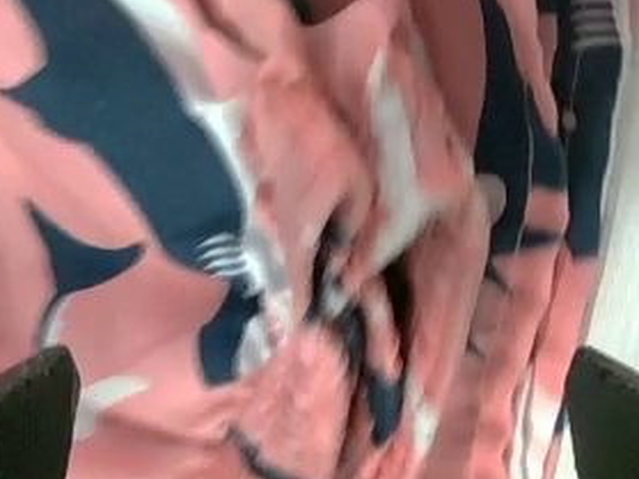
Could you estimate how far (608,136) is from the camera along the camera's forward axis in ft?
0.563

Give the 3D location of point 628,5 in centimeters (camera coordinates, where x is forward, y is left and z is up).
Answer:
(16.6, -5.7, 4.4)

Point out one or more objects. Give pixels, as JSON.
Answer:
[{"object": "cloth", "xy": [317, 374]}]

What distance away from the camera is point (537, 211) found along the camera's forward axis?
6.88 inches

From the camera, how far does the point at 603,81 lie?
6.56 inches

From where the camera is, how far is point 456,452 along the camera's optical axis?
202 millimetres

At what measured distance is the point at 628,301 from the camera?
0.613 ft

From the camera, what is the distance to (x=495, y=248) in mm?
179

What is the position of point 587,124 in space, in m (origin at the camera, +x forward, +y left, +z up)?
(0.170, -0.050, 0.022)

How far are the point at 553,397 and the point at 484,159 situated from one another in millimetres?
59

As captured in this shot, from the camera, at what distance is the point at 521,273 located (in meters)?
0.181

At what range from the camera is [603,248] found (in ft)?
0.610
